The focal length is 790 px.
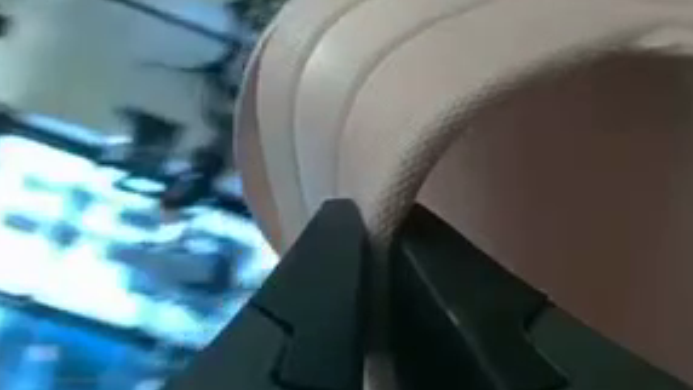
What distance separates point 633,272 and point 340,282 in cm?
9.5

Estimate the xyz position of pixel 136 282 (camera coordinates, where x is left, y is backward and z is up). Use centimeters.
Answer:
(102.4, -387.4, -41.8)

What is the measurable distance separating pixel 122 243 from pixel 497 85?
394.1 cm

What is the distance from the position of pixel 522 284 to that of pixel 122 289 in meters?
3.971

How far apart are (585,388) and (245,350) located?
2.7 cm

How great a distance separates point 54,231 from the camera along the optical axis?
382.8 centimetres

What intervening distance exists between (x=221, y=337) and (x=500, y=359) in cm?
2.3

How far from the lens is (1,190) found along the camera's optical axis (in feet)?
12.463

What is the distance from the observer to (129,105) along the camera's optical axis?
389.7 cm

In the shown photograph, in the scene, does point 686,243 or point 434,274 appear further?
point 686,243

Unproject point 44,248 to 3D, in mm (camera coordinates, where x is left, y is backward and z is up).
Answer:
(1467, -3821, -255)

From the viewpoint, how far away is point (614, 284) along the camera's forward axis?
0.517 feet

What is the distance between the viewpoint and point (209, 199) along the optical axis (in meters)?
3.877

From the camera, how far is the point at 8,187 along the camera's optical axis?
12.501 ft

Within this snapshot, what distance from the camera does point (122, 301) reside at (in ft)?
12.689

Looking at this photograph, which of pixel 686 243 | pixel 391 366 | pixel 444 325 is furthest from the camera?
pixel 686 243

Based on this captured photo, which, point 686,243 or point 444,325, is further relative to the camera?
point 686,243

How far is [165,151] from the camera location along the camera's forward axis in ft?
12.805

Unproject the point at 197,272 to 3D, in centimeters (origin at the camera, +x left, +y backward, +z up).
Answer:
(73.2, -389.7, -37.1)

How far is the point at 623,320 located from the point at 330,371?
4.30 inches

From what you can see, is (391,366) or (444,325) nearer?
(444,325)

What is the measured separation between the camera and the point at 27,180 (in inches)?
150.58

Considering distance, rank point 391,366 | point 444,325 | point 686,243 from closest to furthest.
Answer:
1. point 444,325
2. point 391,366
3. point 686,243
